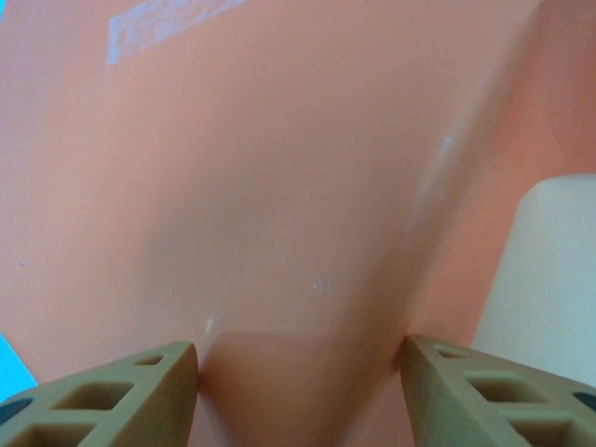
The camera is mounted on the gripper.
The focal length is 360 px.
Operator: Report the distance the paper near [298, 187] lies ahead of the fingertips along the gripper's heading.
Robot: 1.2 cm
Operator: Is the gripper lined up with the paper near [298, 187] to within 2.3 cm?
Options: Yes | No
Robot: No
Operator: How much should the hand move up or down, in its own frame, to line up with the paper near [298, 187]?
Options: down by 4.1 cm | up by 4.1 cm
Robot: up by 4.1 cm
